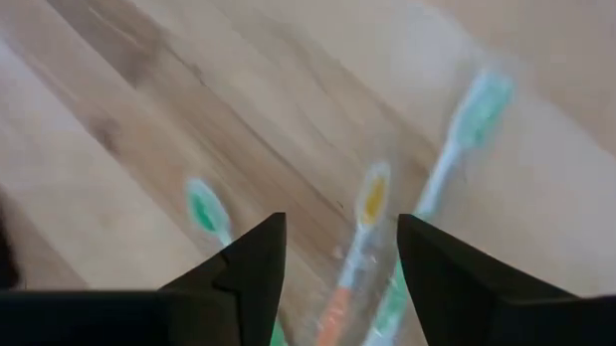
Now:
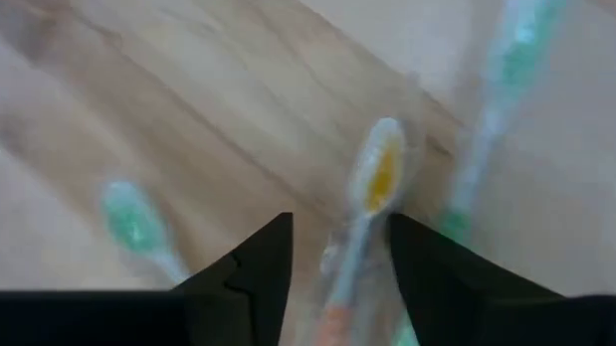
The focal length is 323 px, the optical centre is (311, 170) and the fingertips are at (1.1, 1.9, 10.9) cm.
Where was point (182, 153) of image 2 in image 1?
[243, 163]
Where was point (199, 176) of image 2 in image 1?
[254, 180]
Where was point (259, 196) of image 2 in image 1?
[295, 198]
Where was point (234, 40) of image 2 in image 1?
[287, 84]
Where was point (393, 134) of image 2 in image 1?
[382, 174]
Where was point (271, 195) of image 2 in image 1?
[304, 198]
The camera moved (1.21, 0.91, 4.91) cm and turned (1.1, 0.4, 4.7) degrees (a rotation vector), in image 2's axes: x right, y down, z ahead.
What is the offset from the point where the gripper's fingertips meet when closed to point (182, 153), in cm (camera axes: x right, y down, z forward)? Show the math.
Same point in image 1: (243, 163)
Lens distortion: small
Corrected for the turn = (243, 163) rotated by (-1.1, -0.4, -4.7) degrees = (241, 175)
Shift in x = 241 - 182 = 59 px
Pixels from centre = 241 - 311 = -70 px
Depth = (focal length * move right - pixels from centre * move ahead) / shift = (323 * 1.21 - (-70) * 4.91) / 59 = (390.83 - (-343.7)) / 59 = 734.53 / 59 = 12.4 cm
Right of the camera = (x - centre x) * depth / focal length = (182 - 311) * 12.4 / 323 = -5.0 cm
Down from the camera = (y - centre y) * depth / focal length = (153 - 170) * 12.4 / 323 = -0.7 cm
Offset = (right, down, depth) - fingertips = (-5.0, -0.7, 12.4) - (1.1, 1.9, 10.9) = (-6.1, -2.6, 1.5) cm
Is that point where the fingertips would close? no
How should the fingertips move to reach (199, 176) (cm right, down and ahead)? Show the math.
Same point in image 1: (254, 180)
Lens distortion: small
Corrected for the turn = (254, 180) rotated by (-1.1, -0.4, -4.7) degrees = (253, 191)
Shift in x = 253 - 199 = 54 px
Pixels from centre = 253 - 311 = -58 px
Depth = (focal length * move right - pixels from centre * move ahead) / shift = (323 * 1.21 - (-58) * 4.91) / 54 = (390.83 - (-284.78)) / 54 = 675.61 / 54 = 12.5 cm
Right of the camera = (x - centre x) * depth / focal length = (199 - 311) * 12.5 / 323 = -4.3 cm
Down from the camera = (y - centre y) * depth / focal length = (176 - 170) * 12.5 / 323 = 0.2 cm
Offset = (right, down, depth) - fingertips = (-4.3, 0.2, 12.5) - (1.1, 1.9, 10.9) = (-5.4, -1.7, 1.6) cm
Is that point where the fingertips would close? no
